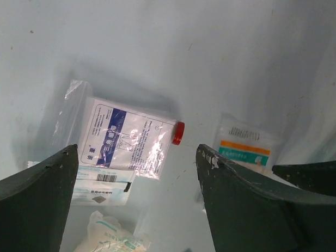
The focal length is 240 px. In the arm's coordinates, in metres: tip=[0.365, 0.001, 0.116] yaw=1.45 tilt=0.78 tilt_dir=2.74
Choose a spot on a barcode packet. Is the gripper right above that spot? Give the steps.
Barcode packet: pixel (102, 184)
Spot straight below the gripper: (115, 131)
Error right in the image ≈ -0.012 m
Error up in the image ≈ -0.057 m
Image right, in the arm's axes = (cos(yaw), sin(yaw)) = (cos(1.45), sin(1.45)) = (0.121, 0.993)
Image up, in the arm's axes = (-sin(yaw), cos(yaw)) = (-0.993, 0.121)
Move = error right × image right + error up × image up = -0.012 × (0.121, 0.993) + (-0.057) × (-0.993, 0.121) = (0.055, -0.019) m
Target = tip + move = (0.365, 0.001) + (0.055, -0.019) = (0.420, -0.018) m
Distance to move = √(0.055² + (-0.019)²) = 0.058 m
Lined up (within 0.02 m)? 0.058 ≥ 0.02, so no
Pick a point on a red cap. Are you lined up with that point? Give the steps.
Red cap: pixel (178, 133)
Spot straight below the gripper: (115, 131)
Error right in the image ≈ 0.069 m
Error up in the image ≈ -0.007 m
Image right, in the arm's axes = (cos(yaw), sin(yaw)) = (cos(1.45), sin(1.45)) = (0.121, 0.993)
Image up, in the arm's axes = (-sin(yaw), cos(yaw)) = (-0.993, 0.121)
Move = error right × image right + error up × image up = 0.069 × (0.121, 0.993) + (-0.007) × (-0.993, 0.121) = (0.015, 0.068) m
Target = tip + move = (0.365, 0.001) + (0.015, 0.068) = (0.380, 0.069) m
Distance to move = √(0.015² + 0.068²) = 0.070 m
Lined up (within 0.02 m)? 0.070 ≥ 0.02, so no
